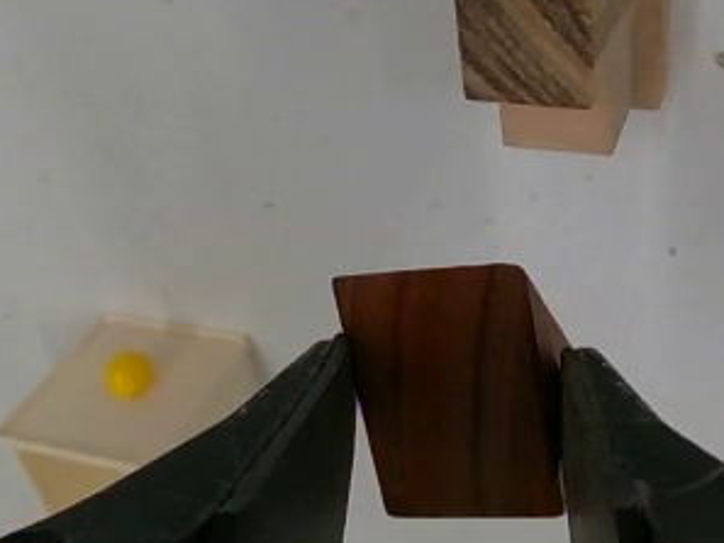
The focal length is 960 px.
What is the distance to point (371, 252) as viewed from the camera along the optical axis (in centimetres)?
35.6

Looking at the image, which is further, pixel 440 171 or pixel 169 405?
pixel 169 405

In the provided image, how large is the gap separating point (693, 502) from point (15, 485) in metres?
0.557

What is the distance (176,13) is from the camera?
0.323 meters

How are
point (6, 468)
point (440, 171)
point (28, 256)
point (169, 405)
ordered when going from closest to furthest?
point (440, 171), point (169, 405), point (28, 256), point (6, 468)

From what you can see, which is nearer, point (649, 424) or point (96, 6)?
point (649, 424)

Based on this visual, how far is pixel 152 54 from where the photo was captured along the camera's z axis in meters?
0.339

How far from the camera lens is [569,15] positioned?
0.624 feet

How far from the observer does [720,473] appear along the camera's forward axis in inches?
3.46

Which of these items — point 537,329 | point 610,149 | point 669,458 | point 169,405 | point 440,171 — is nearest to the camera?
point 669,458

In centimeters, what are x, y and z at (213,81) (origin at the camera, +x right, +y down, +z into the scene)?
(-5.0, -6.5, 33.6)

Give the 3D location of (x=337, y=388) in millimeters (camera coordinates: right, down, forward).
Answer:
(-3, 16, 132)

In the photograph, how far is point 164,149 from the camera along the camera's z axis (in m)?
0.365

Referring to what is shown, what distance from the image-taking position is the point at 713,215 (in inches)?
11.39

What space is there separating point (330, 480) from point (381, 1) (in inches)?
7.81

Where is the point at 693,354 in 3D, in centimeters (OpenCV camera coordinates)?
(11.8, 2.9, 32.7)

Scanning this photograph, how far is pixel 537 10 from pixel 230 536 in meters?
0.143

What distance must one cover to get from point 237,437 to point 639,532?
0.157 feet

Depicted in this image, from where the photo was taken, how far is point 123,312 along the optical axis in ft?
1.431

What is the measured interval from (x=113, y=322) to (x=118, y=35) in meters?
0.147

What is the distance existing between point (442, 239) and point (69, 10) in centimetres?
15.0

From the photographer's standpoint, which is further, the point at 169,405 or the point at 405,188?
the point at 169,405

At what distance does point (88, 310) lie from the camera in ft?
1.457
